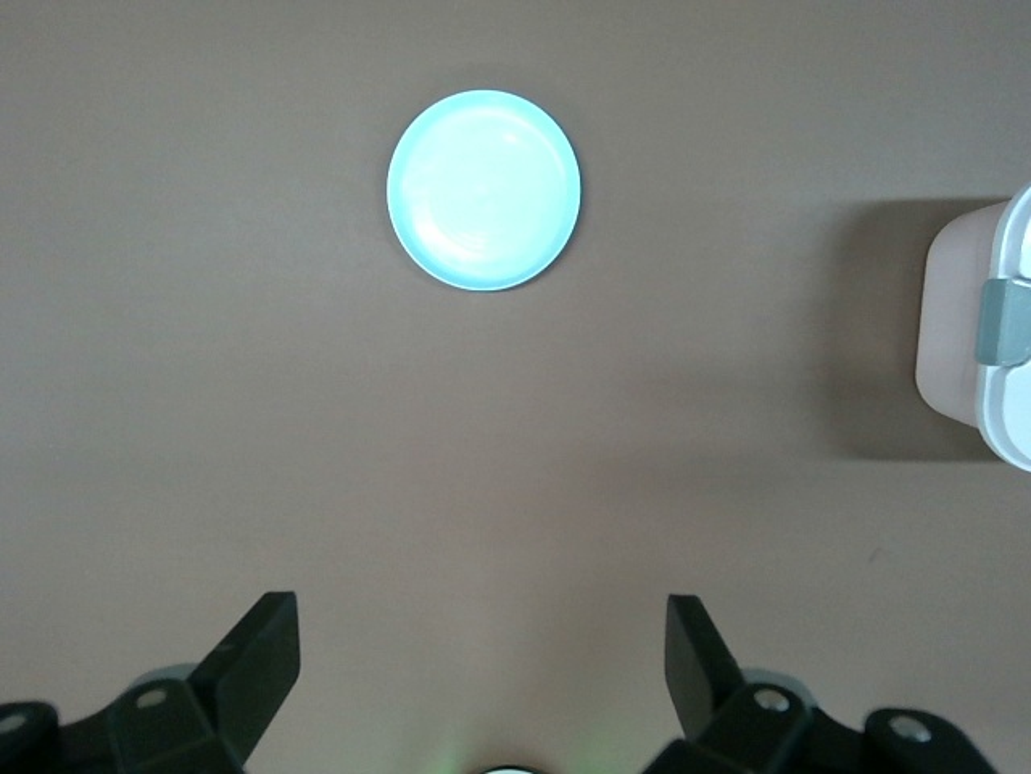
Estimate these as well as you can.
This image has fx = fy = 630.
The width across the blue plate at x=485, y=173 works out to 18.4 cm.
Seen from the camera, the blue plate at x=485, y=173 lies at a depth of 60.3 cm.
